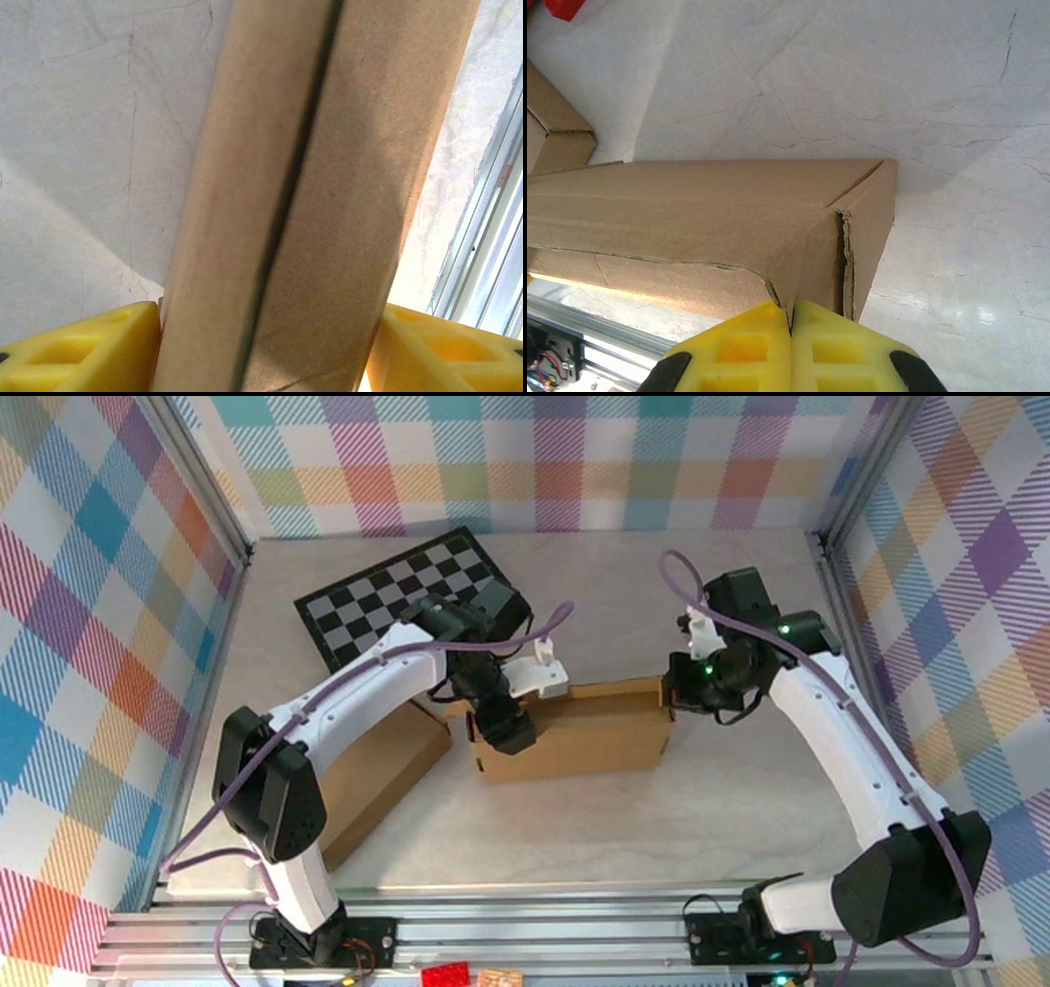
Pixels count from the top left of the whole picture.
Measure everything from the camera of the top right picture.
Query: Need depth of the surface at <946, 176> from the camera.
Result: approximately 0.241 m
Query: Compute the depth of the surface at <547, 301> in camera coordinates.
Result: approximately 0.463 m
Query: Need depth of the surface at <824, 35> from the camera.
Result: approximately 0.257 m
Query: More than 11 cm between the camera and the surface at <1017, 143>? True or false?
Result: true
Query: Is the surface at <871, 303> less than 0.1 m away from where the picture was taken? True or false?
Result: false
